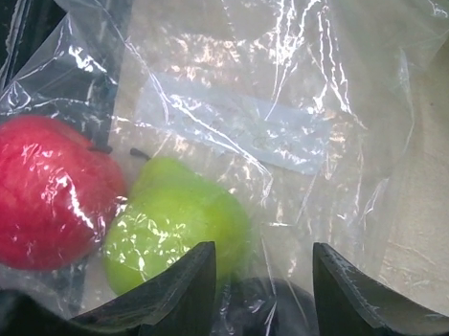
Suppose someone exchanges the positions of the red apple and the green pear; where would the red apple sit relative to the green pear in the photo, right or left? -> right
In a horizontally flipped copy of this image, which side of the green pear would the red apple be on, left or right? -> right
